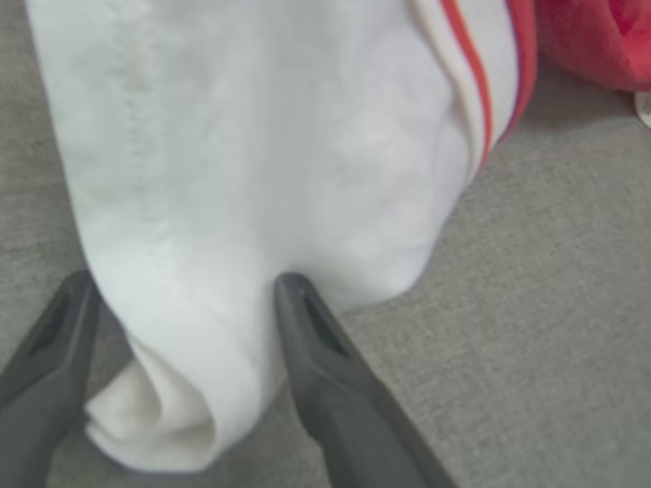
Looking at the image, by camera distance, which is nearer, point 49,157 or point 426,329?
point 49,157

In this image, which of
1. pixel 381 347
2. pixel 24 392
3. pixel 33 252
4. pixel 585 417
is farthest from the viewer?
pixel 585 417

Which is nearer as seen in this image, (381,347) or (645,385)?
(381,347)

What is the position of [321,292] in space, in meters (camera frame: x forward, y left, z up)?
(0.104, 0.001, -0.010)

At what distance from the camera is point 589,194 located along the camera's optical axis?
0.619 feet

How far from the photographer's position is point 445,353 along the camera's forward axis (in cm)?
13.1

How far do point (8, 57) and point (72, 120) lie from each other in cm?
4.0

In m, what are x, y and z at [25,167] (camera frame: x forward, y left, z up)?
(0.092, 0.060, 0.016)

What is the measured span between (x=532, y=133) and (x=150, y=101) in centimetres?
14.0

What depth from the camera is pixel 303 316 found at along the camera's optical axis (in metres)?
0.091

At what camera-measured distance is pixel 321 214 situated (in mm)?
98

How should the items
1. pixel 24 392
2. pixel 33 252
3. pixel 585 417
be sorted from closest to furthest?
pixel 24 392 → pixel 33 252 → pixel 585 417

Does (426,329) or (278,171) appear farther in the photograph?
(426,329)

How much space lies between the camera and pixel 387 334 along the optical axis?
0.124 meters

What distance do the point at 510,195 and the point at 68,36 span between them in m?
0.134

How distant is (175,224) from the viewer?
91 millimetres

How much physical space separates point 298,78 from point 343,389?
2.17 inches

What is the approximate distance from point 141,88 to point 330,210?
0.133 ft

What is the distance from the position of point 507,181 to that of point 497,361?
5.8 centimetres

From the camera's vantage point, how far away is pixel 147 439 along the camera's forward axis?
0.082 meters

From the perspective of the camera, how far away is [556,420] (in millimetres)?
143

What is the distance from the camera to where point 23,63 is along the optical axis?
10.0cm

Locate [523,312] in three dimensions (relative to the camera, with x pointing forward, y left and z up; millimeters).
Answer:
(151, -52, -19)
